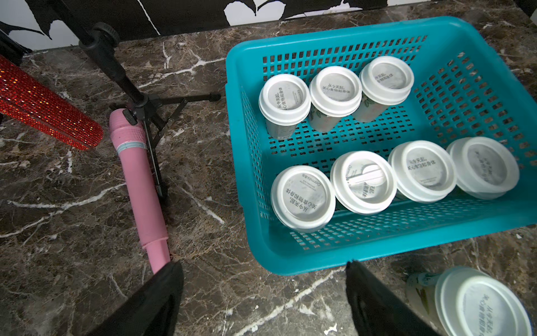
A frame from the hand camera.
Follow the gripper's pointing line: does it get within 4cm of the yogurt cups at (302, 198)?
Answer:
No
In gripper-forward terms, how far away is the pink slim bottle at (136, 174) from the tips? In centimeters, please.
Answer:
16.5cm
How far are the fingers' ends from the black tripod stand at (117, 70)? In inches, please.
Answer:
9.4in
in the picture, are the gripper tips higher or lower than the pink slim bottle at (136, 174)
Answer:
Lower
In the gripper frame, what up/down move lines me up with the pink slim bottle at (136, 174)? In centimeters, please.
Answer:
Down: 4.3cm
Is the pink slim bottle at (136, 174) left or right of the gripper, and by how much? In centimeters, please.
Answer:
Left: 17.7cm
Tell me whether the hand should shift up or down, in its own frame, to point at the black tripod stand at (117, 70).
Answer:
Up
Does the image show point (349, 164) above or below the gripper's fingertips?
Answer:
Above
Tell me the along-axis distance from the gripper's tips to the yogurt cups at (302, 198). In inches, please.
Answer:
4.2in
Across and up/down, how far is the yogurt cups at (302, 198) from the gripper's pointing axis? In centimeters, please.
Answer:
Right: 4.3cm, down: 3.7cm
